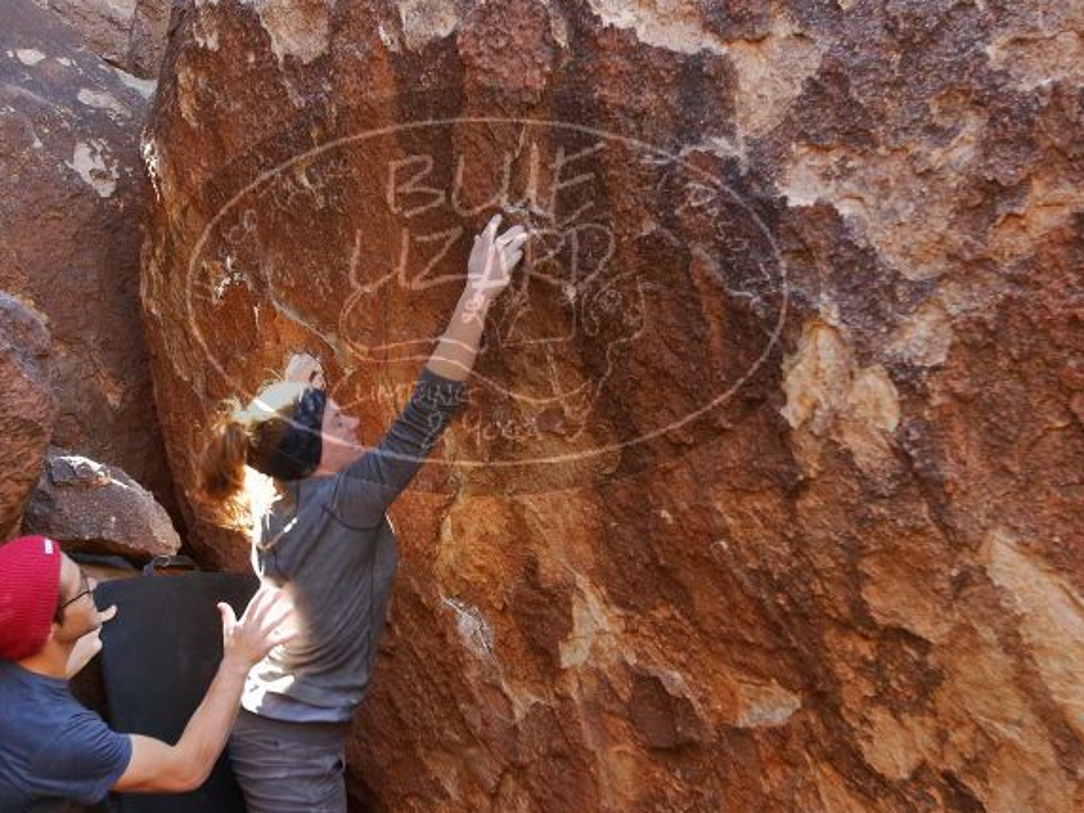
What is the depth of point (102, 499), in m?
2.617
